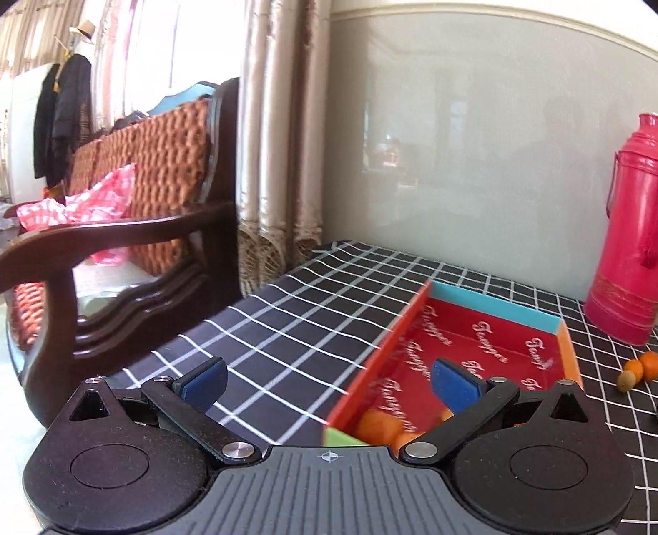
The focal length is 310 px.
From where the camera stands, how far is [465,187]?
1.737ft

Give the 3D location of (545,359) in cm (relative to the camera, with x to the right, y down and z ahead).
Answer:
(24.1, 9.9, 27.4)

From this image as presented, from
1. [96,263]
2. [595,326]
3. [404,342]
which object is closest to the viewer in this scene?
[404,342]

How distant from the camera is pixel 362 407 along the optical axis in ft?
0.650

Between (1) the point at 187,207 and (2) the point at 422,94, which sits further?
(1) the point at 187,207

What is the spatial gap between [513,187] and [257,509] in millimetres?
590

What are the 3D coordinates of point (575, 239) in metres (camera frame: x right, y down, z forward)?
(0.445, -0.059, 0.433)

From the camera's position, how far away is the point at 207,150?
0.661 meters

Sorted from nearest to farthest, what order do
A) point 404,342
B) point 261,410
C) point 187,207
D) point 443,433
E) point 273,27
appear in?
point 443,433, point 261,410, point 404,342, point 273,27, point 187,207

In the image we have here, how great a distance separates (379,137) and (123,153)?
3.065 feet

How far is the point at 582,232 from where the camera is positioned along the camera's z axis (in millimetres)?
422

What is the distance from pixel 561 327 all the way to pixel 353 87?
0.586 m

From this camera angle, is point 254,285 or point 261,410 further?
point 254,285

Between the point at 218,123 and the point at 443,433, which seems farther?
the point at 218,123

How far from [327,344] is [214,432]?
0.826ft

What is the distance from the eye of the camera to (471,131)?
1.618ft

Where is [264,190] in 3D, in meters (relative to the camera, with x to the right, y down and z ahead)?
(-0.123, -0.148, 0.577)

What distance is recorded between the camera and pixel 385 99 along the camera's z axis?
0.562 metres

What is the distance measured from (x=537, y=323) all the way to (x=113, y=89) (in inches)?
75.34

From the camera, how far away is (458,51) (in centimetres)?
45.4

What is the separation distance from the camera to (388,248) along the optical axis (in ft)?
2.018

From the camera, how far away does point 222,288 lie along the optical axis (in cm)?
72.0

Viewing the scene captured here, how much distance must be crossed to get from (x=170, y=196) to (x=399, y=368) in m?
0.694
